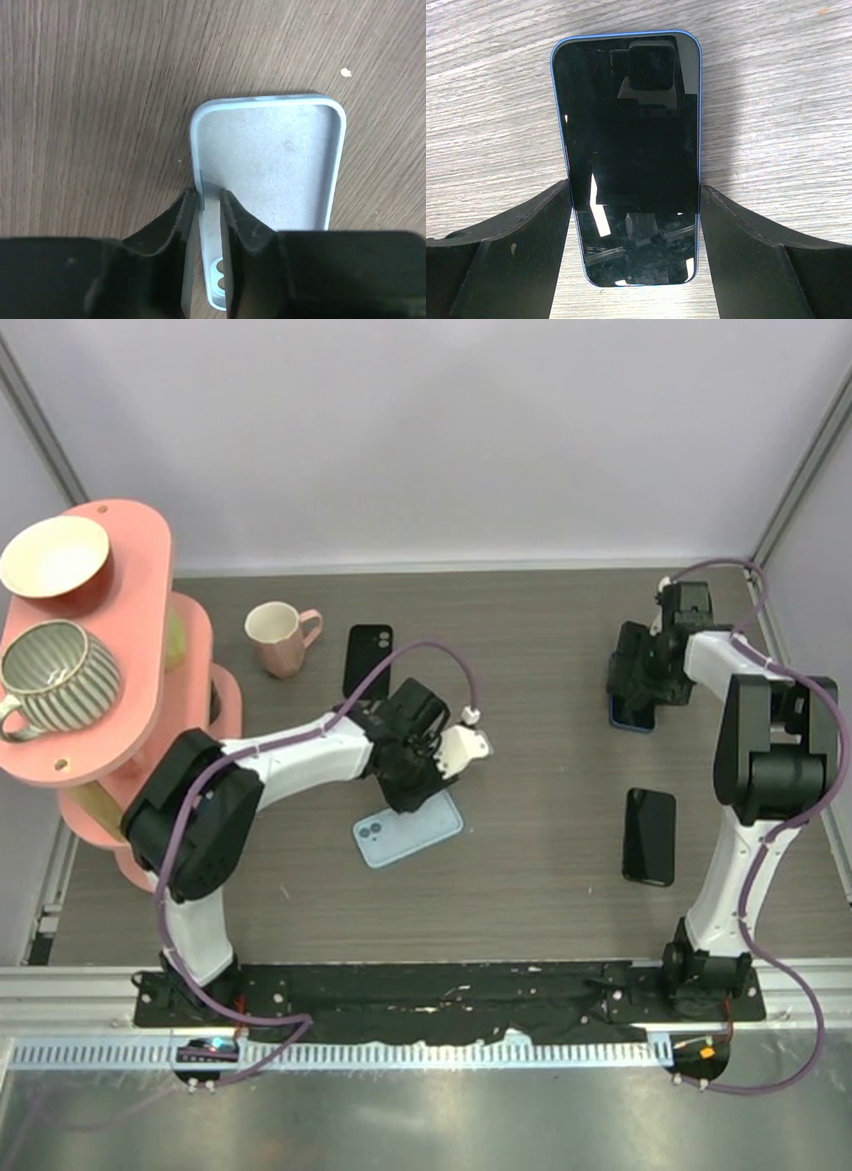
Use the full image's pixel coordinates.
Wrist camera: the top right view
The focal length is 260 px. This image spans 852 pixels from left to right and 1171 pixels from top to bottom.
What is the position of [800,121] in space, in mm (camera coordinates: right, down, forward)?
(80, -19, 129)

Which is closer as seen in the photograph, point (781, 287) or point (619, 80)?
point (781, 287)

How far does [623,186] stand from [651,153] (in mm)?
24

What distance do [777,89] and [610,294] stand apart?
177mm

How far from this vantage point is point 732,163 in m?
0.143

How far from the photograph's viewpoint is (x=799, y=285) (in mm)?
58

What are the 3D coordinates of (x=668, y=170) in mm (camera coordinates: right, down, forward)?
(15, 6, 136)

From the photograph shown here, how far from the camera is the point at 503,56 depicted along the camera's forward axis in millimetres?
141

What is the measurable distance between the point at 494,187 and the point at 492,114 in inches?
2.00

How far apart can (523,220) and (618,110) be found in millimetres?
66

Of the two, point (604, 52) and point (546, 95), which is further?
point (546, 95)

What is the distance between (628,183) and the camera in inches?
5.49

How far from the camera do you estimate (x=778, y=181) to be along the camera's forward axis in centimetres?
14.2

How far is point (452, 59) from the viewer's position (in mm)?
147

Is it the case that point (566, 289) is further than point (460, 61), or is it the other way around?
point (566, 289)

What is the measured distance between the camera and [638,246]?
0.497 feet

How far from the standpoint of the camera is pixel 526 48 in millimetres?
138

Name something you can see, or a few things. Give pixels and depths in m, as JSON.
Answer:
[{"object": "glossy black-screened blue-rimmed phone", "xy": [626, 119], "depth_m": 0.129}]
